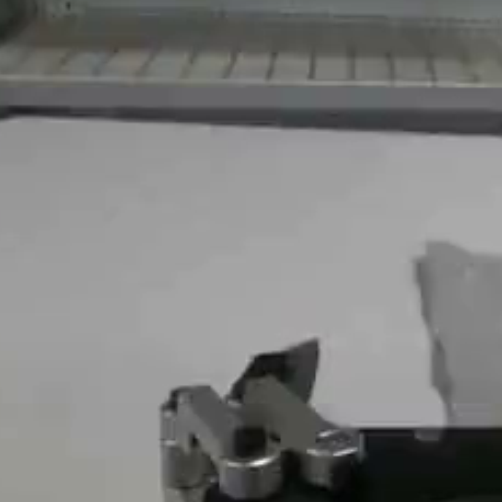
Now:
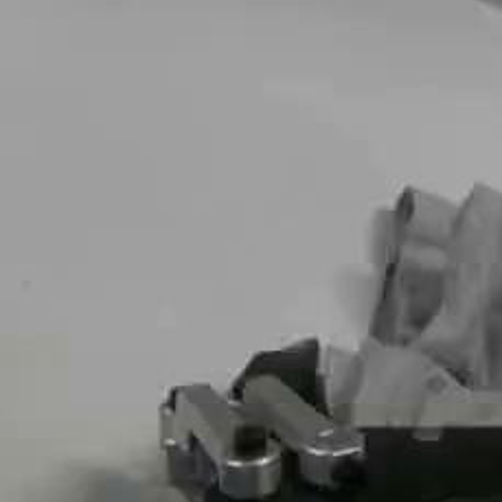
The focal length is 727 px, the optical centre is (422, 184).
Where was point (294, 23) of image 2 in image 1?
[238, 256]
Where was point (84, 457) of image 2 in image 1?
out of view
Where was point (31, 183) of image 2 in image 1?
out of view
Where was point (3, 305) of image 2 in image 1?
out of view
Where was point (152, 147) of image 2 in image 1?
out of view
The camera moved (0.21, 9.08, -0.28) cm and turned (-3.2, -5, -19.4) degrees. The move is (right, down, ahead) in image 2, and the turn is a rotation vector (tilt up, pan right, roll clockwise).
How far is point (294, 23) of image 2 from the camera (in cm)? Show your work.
Match in image 1: (238, 256)
Lens distortion: small
Without the rotation = (238, 256) rotated by (3.2, 5, 19.4) degrees = (297, 162)
Shift in y = 162 - 23 = 139 px
Pixels from centre = 162 - 184 = -22 px
Depth = (focal length * move down - pixels from centre * move ahead) / shift = (727 * 9.08 - (-22) * (-0.28)) / 139 = (6601.16 - 6.16) / 139 = 6595 / 139 = 47.4 cm
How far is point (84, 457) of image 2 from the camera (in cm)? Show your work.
Match in image 1: out of view, so can't triangulate
Estimated depth ~ 17.9 cm
